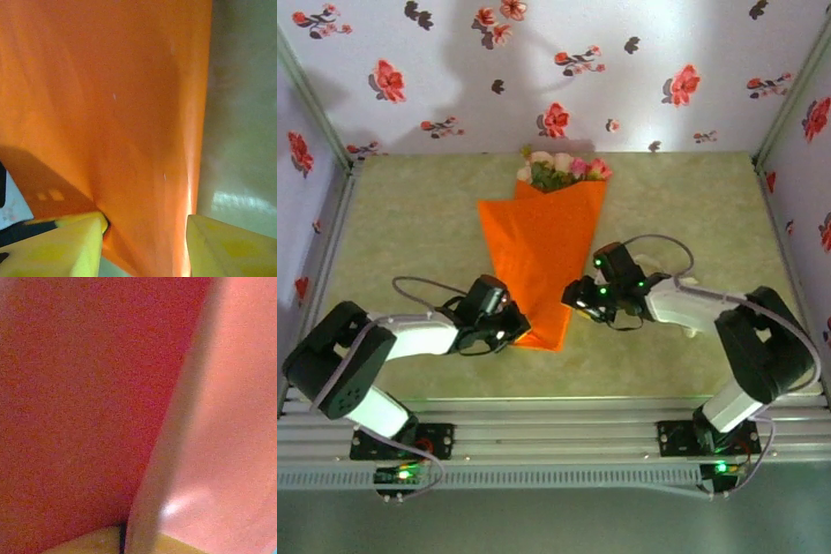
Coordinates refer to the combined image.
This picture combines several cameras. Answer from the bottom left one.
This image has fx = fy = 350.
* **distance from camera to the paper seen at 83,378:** 6.4 centimeters
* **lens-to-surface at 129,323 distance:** 6.5 centimeters
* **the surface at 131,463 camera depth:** 8.0 centimeters
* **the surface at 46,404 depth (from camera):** 6.1 centimeters
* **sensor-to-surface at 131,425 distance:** 7.5 centimeters
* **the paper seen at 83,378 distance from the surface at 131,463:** 2.5 centimeters
